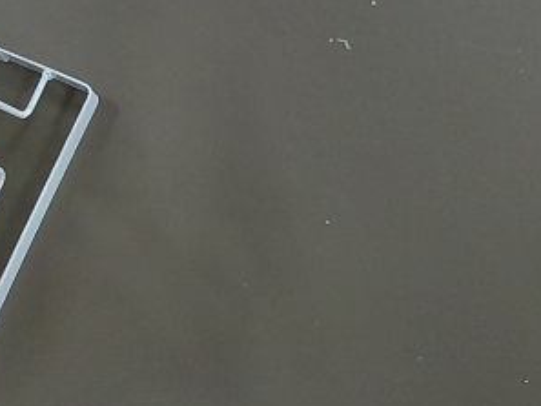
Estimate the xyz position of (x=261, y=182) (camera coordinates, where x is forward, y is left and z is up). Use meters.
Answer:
(0.419, 0.005, 0.010)

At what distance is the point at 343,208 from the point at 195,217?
7.2 cm

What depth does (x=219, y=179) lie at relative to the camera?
1.378 feet

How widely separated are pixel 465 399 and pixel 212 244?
0.450 feet

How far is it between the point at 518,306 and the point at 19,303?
0.783 ft

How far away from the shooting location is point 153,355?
0.406 metres

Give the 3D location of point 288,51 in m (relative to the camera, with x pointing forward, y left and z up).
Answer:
(0.430, -0.009, 0.077)

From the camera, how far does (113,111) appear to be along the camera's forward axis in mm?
428

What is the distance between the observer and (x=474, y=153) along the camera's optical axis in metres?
0.417

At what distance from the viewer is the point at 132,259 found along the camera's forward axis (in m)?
0.415

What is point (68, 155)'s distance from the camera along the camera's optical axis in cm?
42.3

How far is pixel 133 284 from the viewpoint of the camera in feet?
1.354

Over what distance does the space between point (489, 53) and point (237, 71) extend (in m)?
0.124

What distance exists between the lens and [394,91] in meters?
0.424

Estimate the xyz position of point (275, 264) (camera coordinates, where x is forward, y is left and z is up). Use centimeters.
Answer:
(41.1, -0.2, -3.0)

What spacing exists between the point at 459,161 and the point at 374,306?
0.082m

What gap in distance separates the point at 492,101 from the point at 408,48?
4.8cm

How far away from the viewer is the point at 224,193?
1.373 ft
